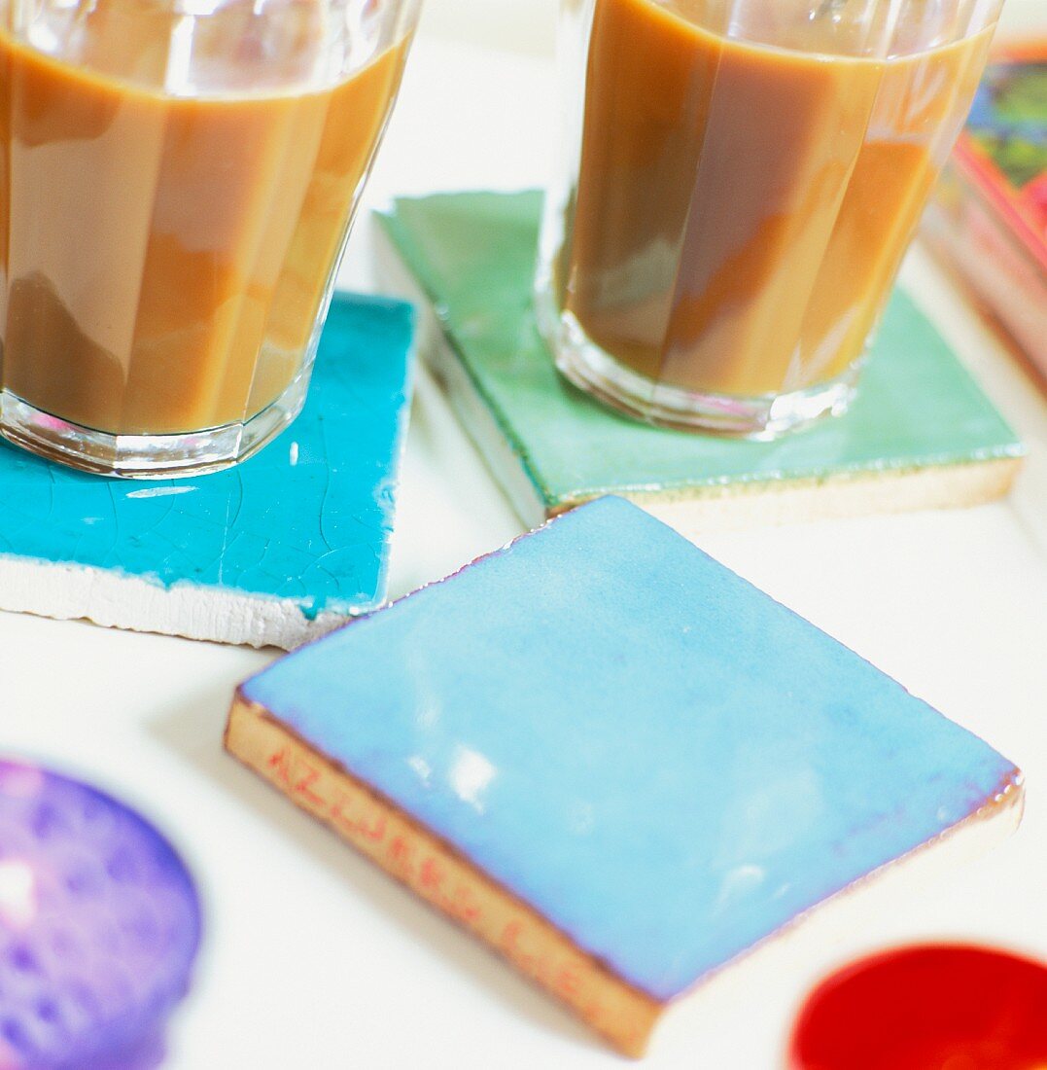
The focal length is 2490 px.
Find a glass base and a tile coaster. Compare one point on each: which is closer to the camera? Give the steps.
Glass base: pixel (687, 400), depth: about 48.6 cm
Tile coaster: pixel (616, 760), depth: about 39.6 cm
Comparison: 39.6 < 48.6
Closer: tile coaster
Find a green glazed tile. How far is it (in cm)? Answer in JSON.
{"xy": [680, 464], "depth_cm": 47.6}
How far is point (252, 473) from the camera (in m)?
0.450
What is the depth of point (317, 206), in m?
0.433
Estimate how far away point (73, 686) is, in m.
0.414
